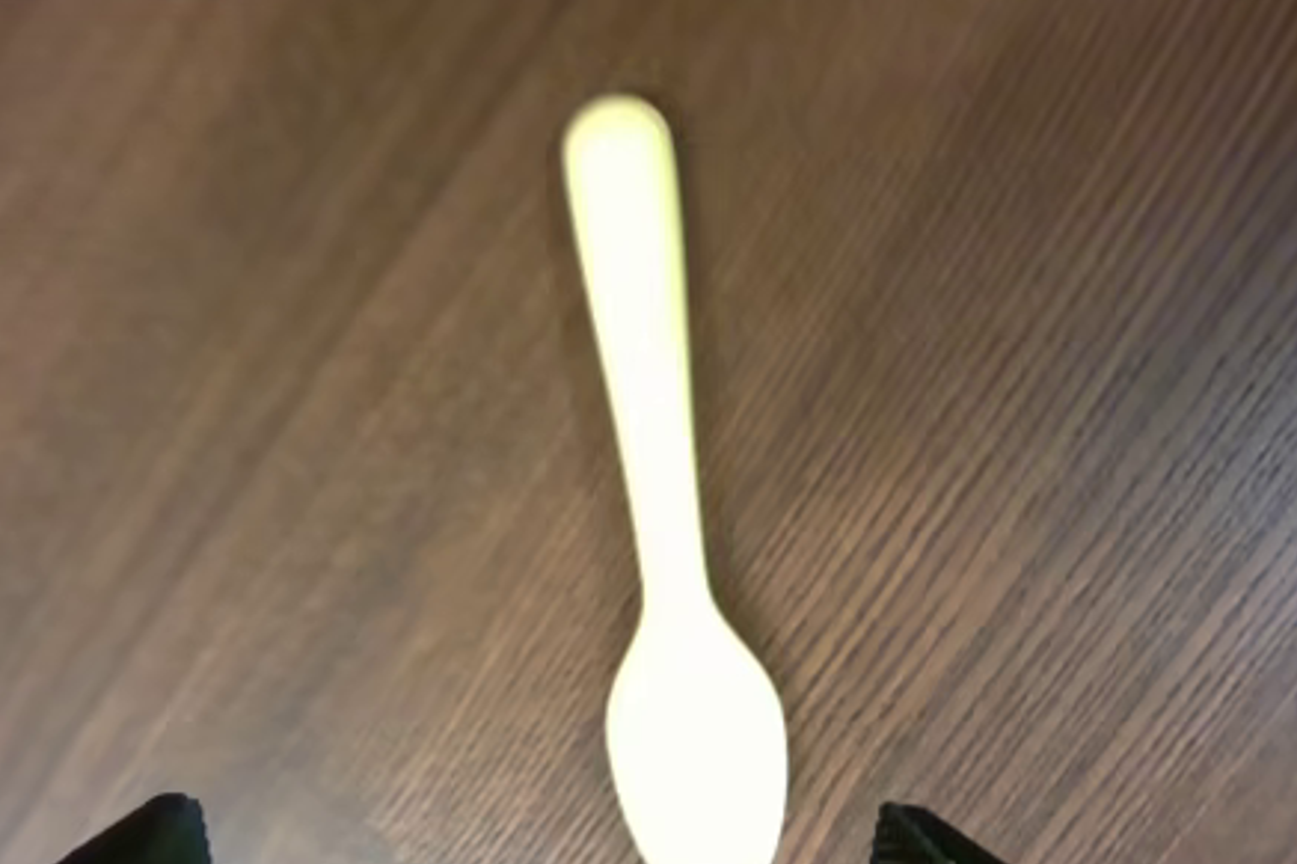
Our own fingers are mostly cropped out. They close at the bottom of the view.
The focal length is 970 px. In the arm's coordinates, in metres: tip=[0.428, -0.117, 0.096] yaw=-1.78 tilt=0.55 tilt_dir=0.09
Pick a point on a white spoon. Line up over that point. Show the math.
White spoon: at (695, 714)
Where the gripper would land: (628, 714)
Error right in the picture ≈ 0.013 m
Error up in the picture ≈ 0.001 m
Picture right, in the arm's axes = (cos(yaw), sin(yaw)) = (cos(-1.78), sin(-1.78)) = (-0.208, -0.978)
Picture up, in the arm's axes = (-sin(yaw), cos(yaw)) = (0.978, -0.208)
Move = error right * picture right + error up * picture up = 0.013 * (-0.208, -0.978) + 0.001 * (0.978, -0.208) = (-0.002, -0.013) m
Target = tip + move = (0.428, -0.117) + (-0.002, -0.013) = (0.426, -0.130) m
Distance to move = sqrt((-0.002)^2 + (-0.013)^2) = 0.013 m
Lined up already (within 0.02 m)? 0.013 < 0.02, so yes
